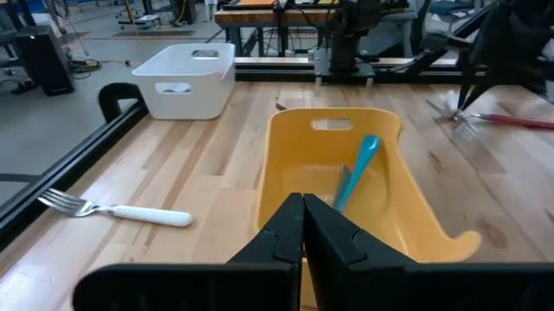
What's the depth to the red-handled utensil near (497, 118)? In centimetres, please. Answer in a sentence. In this image, the depth of the red-handled utensil near (497, 118) is roughly 45 cm.
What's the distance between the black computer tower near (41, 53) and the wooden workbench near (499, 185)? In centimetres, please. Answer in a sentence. A straight line from the black computer tower near (41, 53) to the wooden workbench near (499, 185) would be 370 cm long.
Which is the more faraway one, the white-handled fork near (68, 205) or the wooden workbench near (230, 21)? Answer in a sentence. For the white-handled fork near (68, 205) versus the wooden workbench near (230, 21), the deeper object is the wooden workbench.
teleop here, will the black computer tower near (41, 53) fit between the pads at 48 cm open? yes
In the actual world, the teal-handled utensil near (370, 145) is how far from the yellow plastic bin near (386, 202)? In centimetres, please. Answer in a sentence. The 3D distance between the teal-handled utensil near (370, 145) and the yellow plastic bin near (386, 202) comes to 7 cm.
